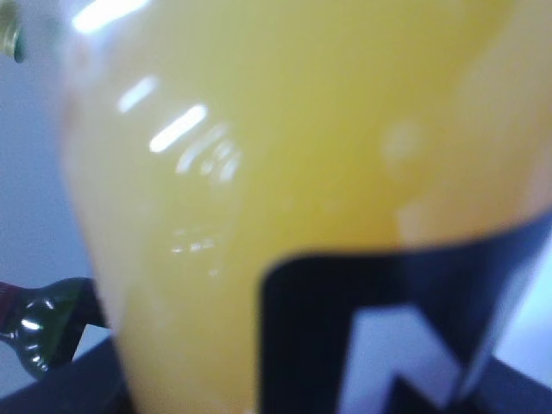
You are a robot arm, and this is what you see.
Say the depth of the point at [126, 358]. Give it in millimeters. 77
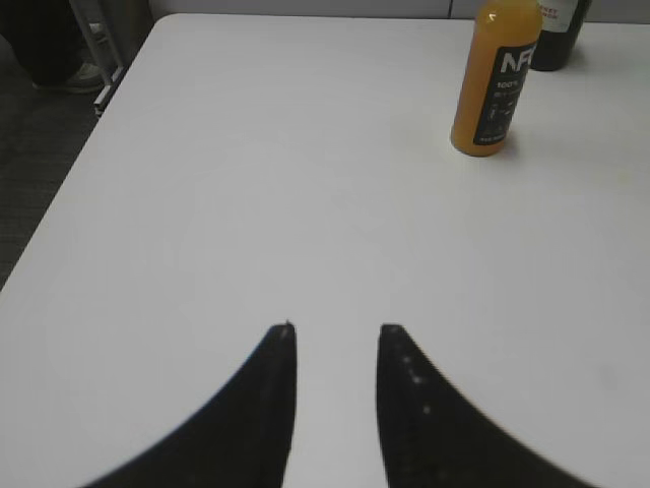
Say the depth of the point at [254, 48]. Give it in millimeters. 667
